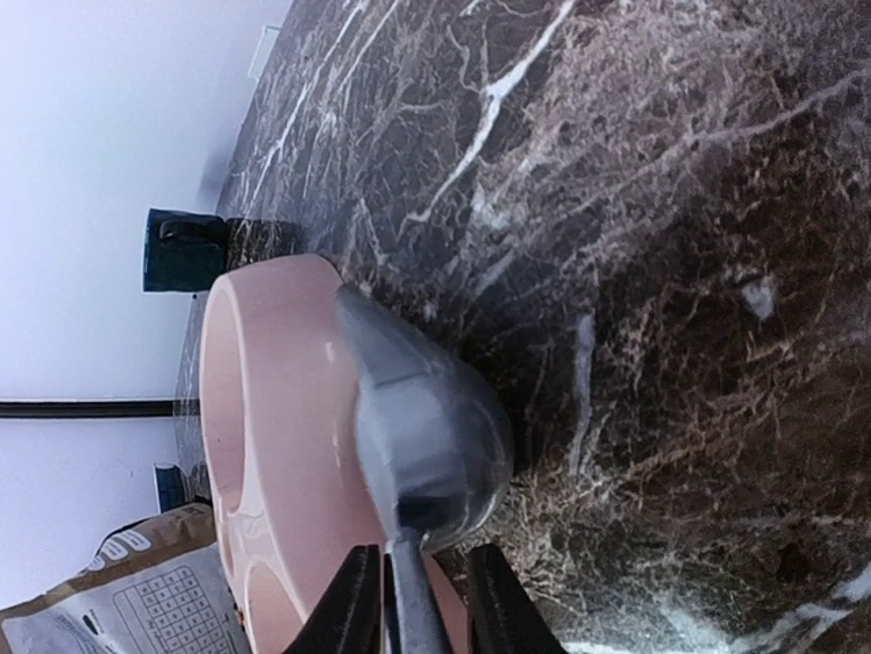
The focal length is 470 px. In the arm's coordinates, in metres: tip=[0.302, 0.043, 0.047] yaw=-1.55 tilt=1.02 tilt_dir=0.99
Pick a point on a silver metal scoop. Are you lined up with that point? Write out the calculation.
Silver metal scoop: at (433, 429)
Where the gripper would land if lowered vertically: (550, 518)
Error right in the picture ≈ -0.010 m
Error up in the picture ≈ 0.028 m
Picture right, in the arm's axes = (cos(yaw), sin(yaw)) = (cos(-1.55), sin(-1.55)) = (0.021, -1.000)
Picture up, in the arm's axes = (-sin(yaw), cos(yaw)) = (1.000, 0.021)
Move = error right * picture right + error up * picture up = -0.010 * (0.021, -1.000) + 0.028 * (1.000, 0.021) = (0.028, 0.011) m
New position = tip + move = (0.302, 0.043) + (0.028, 0.011) = (0.330, 0.054) m
Distance to move = sqrt(0.028^2 + 0.011^2) = 0.030 m
Lined up (within 0.02 m)? 0.030 >= 0.02, so no
